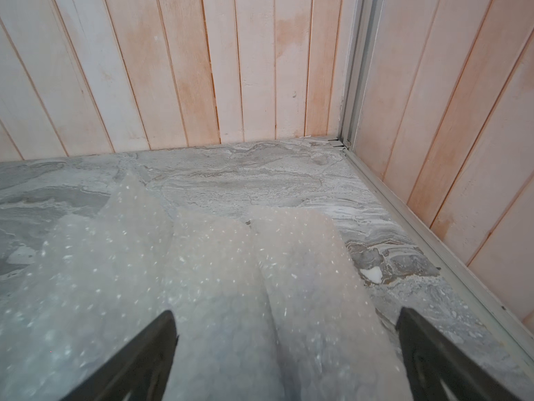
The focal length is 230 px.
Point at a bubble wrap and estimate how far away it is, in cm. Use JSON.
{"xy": [226, 364], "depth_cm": 12.2}
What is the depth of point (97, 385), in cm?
6.1
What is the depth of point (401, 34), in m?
0.367
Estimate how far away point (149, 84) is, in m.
0.400
